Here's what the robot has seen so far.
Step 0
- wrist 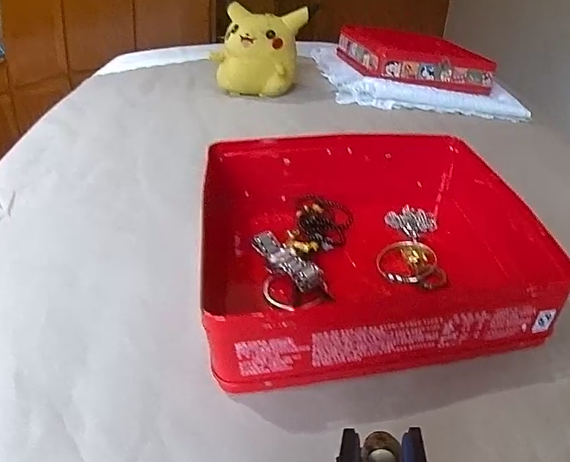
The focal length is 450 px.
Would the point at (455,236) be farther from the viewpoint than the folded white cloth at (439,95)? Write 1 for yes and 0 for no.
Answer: 0
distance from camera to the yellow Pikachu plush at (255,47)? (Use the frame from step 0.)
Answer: ~0.655 metres
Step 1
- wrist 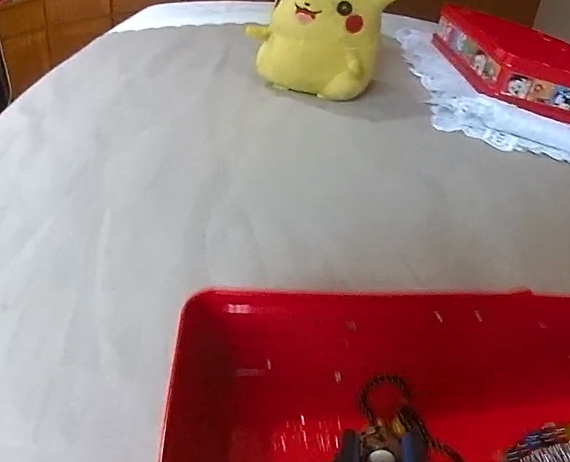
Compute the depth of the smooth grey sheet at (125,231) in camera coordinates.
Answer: ~0.312 metres
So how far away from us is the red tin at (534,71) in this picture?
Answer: ~0.431 metres
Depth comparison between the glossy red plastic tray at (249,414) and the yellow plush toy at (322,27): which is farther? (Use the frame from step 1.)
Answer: the yellow plush toy
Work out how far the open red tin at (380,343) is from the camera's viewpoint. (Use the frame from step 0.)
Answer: ~0.258 metres
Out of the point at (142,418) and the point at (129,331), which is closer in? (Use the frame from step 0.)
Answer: the point at (142,418)
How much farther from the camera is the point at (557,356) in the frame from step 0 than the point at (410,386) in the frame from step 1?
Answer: 0.059 metres
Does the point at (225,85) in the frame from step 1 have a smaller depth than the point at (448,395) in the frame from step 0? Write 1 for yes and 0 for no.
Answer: 0
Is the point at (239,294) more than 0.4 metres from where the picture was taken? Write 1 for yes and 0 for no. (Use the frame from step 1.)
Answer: 0
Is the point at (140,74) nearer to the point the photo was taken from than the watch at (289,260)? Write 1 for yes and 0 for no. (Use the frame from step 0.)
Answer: 0
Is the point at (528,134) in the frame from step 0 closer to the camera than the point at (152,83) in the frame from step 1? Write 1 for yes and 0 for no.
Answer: 0
